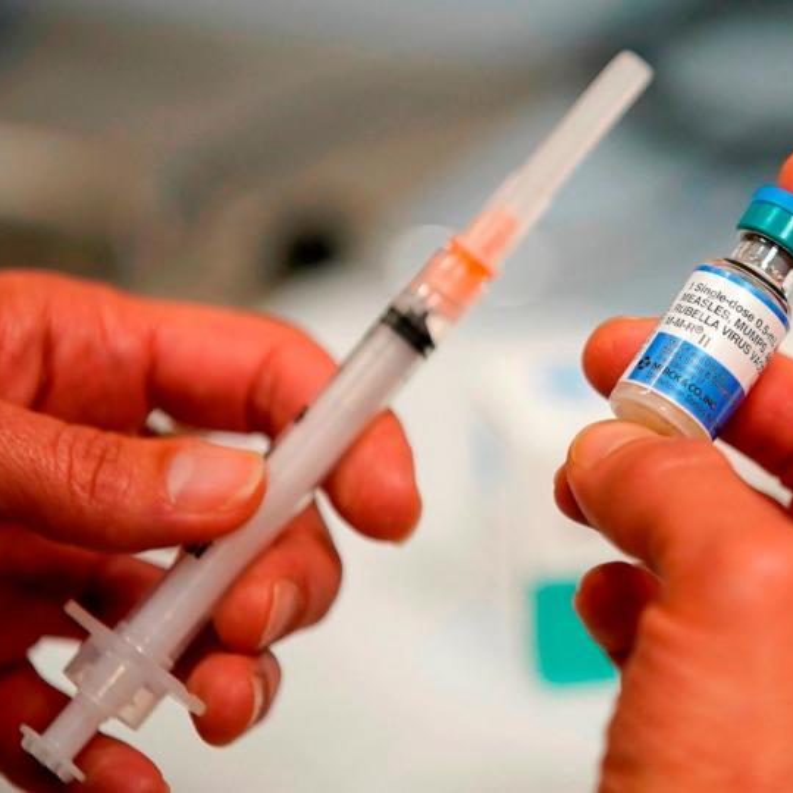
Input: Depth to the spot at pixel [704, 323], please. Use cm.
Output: Its depth is about 22.4 cm.
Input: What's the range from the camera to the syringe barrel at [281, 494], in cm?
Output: About 26.6 cm.
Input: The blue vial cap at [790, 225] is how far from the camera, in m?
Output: It's roughly 0.231 m from the lens.
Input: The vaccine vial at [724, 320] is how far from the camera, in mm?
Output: Depth: 224 mm.
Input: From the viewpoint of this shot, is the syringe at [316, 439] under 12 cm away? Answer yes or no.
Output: No
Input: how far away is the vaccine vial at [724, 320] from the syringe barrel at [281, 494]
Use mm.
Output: That's roughly 81 mm.
